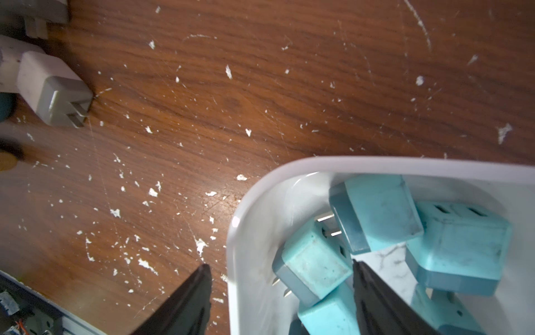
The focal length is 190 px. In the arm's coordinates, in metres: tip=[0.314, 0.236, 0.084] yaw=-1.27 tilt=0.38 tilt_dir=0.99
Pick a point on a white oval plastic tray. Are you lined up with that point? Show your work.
White oval plastic tray: pixel (292, 201)
Going straight down, the gripper lands at: (290, 221)
Error right in the picture ~ 0.002 m
Error up in the picture ~ 0.015 m
Picture right, in the arm's axes = (cos(yaw), sin(yaw)) = (cos(-1.27), sin(-1.27)) = (0.296, -0.955)
Picture up, in the arm's axes = (-sin(yaw), cos(yaw)) = (0.955, 0.296)
Move = error right * picture right + error up * picture up = 0.002 * (0.296, -0.955) + 0.015 * (0.955, 0.296) = (0.015, 0.003) m
Target = tip + move = (0.314, 0.236) + (0.015, 0.003) = (0.329, 0.239) m
Length of the move = sqrt(0.015**2 + 0.003**2) = 0.015 m
Lined up (within 0.02 m)? 0.015 < 0.02, so yes
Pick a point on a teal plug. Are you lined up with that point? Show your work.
Teal plug: pixel (454, 258)
Going straight down, the gripper lands at: (290, 221)
Error right in the picture ~ 0.098 m
Error up in the picture ~ 0.000 m
Picture right, in the arm's axes = (cos(yaw), sin(yaw)) = (cos(-1.27), sin(-1.27)) = (0.296, -0.955)
Picture up, in the arm's axes = (-sin(yaw), cos(yaw)) = (0.955, 0.296)
Move = error right * picture right + error up * picture up = 0.098 * (0.296, -0.955) + 0.000 * (0.955, 0.296) = (0.029, -0.094) m
Target = tip + move = (0.314, 0.236) + (0.029, -0.094) = (0.343, 0.142) m
Length of the move = sqrt(0.029**2 + (-0.094)**2) = 0.098 m
Lined up (within 0.02 m)? 0.098 >= 0.02, so no
